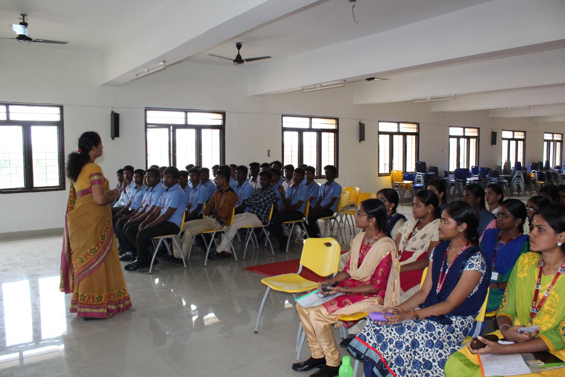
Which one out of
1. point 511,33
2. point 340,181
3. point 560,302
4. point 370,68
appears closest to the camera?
point 560,302

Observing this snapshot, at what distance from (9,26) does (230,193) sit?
4.15 metres

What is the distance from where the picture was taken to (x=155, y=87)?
9.15 m

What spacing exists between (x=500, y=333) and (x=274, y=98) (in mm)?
9017

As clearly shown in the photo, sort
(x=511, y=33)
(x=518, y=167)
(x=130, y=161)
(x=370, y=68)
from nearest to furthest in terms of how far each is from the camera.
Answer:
(x=511, y=33) < (x=370, y=68) < (x=130, y=161) < (x=518, y=167)

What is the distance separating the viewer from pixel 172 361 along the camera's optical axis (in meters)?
3.27

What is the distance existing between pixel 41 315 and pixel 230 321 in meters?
1.75

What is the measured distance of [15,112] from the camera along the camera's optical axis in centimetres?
795

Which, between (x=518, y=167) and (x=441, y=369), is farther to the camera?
(x=518, y=167)

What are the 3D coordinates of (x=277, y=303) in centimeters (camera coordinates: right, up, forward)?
(-5, -114, 456)

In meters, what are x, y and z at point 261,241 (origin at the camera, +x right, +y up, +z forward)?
(-0.34, -0.87, 7.54)

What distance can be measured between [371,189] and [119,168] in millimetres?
6966

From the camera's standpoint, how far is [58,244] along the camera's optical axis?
7.43 metres

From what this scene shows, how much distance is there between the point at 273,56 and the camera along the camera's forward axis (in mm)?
8820

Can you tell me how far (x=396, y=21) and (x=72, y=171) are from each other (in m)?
4.64

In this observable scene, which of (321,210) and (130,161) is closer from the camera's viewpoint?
(321,210)

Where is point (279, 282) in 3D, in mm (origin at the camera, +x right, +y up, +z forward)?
(-21, -750, 3691)

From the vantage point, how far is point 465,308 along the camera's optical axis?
253 centimetres

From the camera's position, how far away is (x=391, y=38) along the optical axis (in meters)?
6.77

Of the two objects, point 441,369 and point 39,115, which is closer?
point 441,369

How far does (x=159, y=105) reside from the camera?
9.24 meters

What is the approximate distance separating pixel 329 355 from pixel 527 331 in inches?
47.9

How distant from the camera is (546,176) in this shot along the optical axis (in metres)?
17.4
